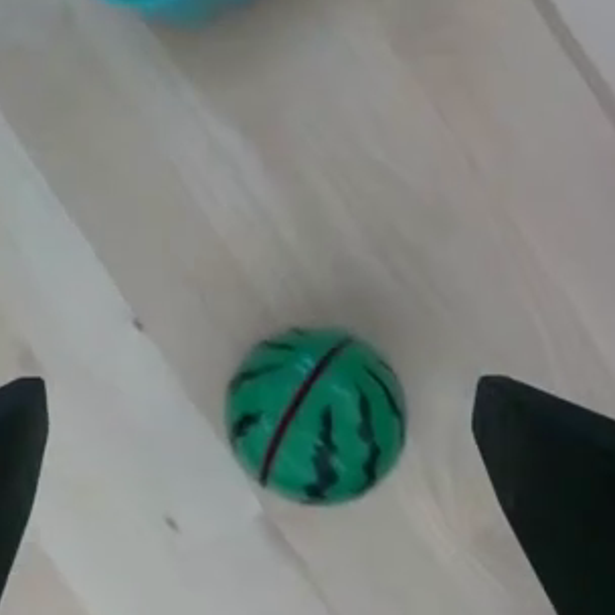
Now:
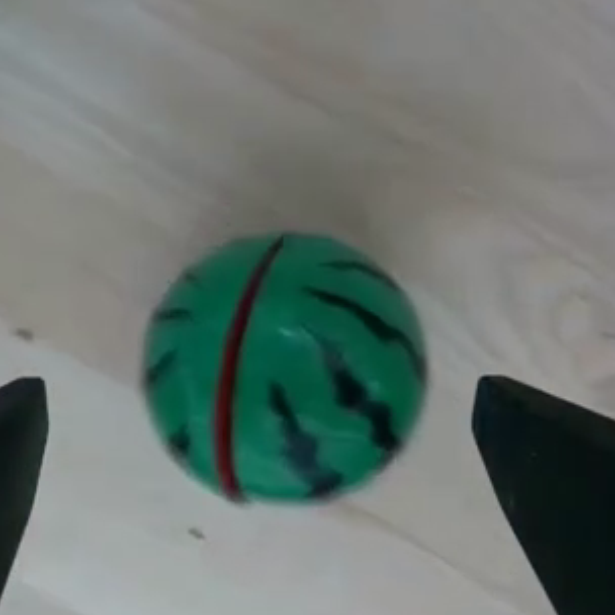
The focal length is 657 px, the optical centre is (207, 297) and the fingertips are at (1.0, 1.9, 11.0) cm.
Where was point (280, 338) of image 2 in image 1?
[332, 391]
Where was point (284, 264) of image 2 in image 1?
[353, 349]
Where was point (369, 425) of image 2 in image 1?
[367, 455]
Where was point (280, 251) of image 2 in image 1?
[351, 343]
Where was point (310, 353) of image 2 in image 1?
[350, 403]
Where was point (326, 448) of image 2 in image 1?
[338, 458]
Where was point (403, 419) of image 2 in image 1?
[383, 464]
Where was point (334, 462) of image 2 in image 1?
[339, 468]
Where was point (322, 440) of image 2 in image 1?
[339, 452]
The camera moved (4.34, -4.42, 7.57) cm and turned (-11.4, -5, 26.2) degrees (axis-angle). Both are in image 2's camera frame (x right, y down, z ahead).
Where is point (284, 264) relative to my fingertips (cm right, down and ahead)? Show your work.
In image 1: (353, 349)
Lens distortion: small
Without the rotation = (353, 349) rotated by (11.4, 5, -26.2) degrees = (393, 136)
Disparity in y = 136 - 264 = -128 px
Pixels from centre = 136 - 297 = -161 px
Depth = (focal length * move down - pixels from centre * move ahead) / disparity = (657 * (-4.42) - (-161) * 7.57) / (-128) = (-2903.94 - (-1218.77)) / (-128) = -1685.17 / (-128) = 13.2 cm
Right of the camera = (x - centre x) * depth / focal length = (284 - 207) * 13.2 / 657 = 1.5 cm
Down from the camera = (y - centre y) * depth / focal length = (264 - 297) * 13.2 / 657 = -0.7 cm
Offset = (right, down, depth) - fingertips = (1.5, -0.7, 13.2) - (1.0, 1.9, 11.0) = (0.5, -2.6, 2.2) cm
Would the fingertips close on that exact spot? no
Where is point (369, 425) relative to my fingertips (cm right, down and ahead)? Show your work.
In image 1: (367, 455)
Lens distortion: small
Without the rotation = (367, 455) rotated by (11.4, 5, -26.2) degrees = (449, 228)
Disparity in y = 228 - 425 = -197 px
Pixels from centre = 228 - 297 = -69 px
Depth = (focal length * move down - pixels from centre * move ahead) / disparity = (657 * (-4.42) - (-69) * 7.57) / (-197) = (-2903.94 - (-522.33)) / (-197) = -2381.61 / (-197) = 12.1 cm
Right of the camera = (x - centre x) * depth / focal length = (369 - 207) * 12.1 / 657 = 3.0 cm
Down from the camera = (y - centre y) * depth / focal length = (425 - 297) * 12.1 / 657 = 2.4 cm
Offset = (right, down, depth) - fingertips = (3.0, 2.4, 12.1) - (1.0, 1.9, 11.0) = (2.0, 0.5, 1.1) cm
Would the fingertips close on that exact spot? maybe
